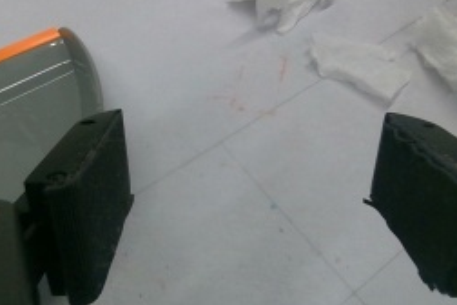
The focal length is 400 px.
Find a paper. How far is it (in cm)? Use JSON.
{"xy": [349, 62], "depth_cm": 21.9}
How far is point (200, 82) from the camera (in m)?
0.216
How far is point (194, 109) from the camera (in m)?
0.207
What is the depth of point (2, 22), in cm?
23.6
